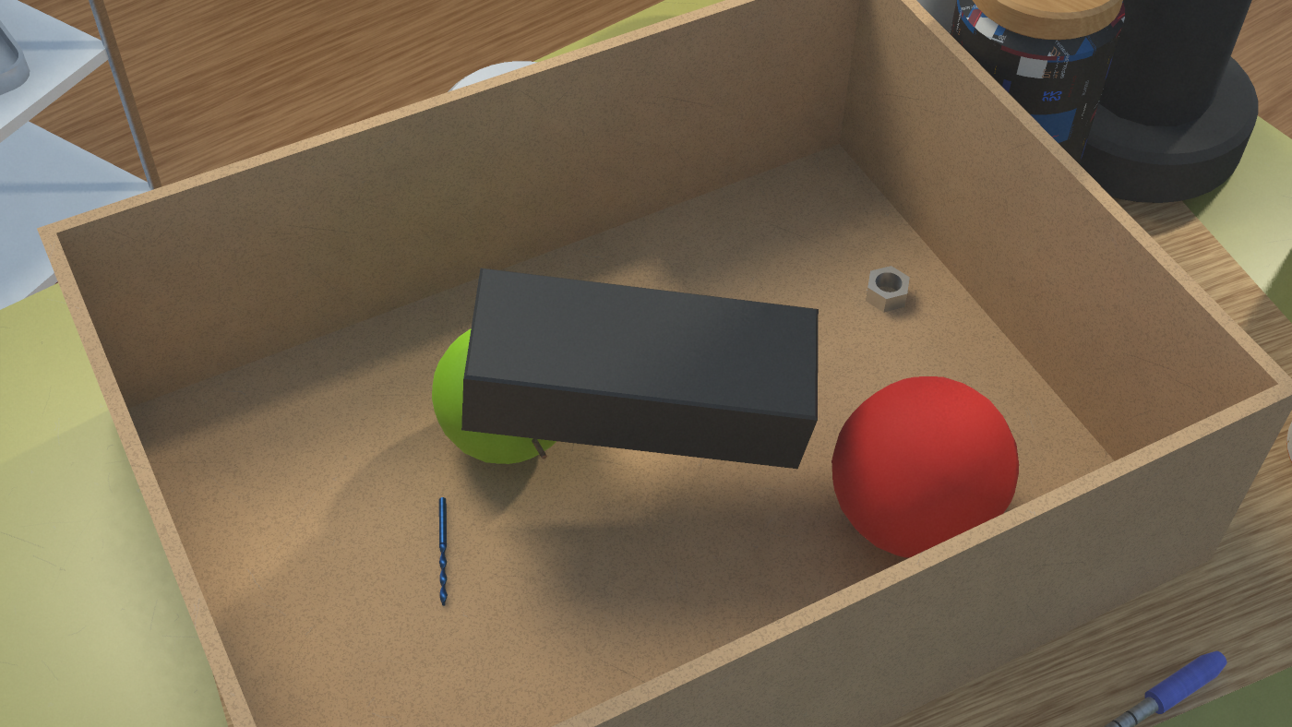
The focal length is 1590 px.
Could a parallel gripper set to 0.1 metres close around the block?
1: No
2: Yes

2

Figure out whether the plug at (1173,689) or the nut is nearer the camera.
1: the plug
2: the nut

1

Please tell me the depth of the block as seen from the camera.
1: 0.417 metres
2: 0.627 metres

2

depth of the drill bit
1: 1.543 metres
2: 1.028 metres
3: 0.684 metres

3

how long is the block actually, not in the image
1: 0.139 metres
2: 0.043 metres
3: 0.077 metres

1

